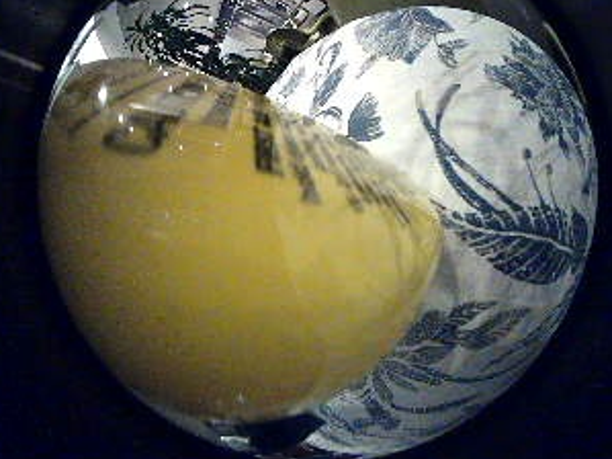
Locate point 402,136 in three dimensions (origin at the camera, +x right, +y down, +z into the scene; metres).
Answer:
(0.052, -0.047, 0.063)

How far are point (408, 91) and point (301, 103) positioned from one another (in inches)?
5.44

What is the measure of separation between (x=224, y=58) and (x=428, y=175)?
1.873 m

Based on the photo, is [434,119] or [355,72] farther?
[355,72]

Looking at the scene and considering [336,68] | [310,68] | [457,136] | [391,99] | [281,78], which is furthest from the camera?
[281,78]

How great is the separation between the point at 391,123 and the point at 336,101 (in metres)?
0.065

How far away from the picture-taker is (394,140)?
0.067 m

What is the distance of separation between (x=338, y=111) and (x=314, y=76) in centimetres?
9.6

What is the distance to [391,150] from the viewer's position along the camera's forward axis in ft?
0.225

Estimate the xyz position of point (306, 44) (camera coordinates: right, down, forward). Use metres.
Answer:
(-0.063, -2.239, 1.002)

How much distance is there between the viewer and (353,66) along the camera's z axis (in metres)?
0.081

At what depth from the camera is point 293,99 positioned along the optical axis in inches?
6.51

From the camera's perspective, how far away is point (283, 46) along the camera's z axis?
1.345 m

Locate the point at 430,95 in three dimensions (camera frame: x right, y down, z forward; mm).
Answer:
(67, -65, 44)

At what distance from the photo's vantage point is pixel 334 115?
0.338 feet

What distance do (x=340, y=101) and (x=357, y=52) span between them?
61mm

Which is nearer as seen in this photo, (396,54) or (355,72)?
(396,54)

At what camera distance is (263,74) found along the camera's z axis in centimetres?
92.1

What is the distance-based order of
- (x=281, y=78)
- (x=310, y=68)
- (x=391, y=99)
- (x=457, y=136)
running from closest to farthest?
(x=457, y=136) → (x=391, y=99) → (x=310, y=68) → (x=281, y=78)

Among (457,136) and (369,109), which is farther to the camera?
(369,109)

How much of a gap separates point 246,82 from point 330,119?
160.0 centimetres

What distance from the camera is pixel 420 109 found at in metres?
0.051

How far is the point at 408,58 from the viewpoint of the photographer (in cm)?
4.4
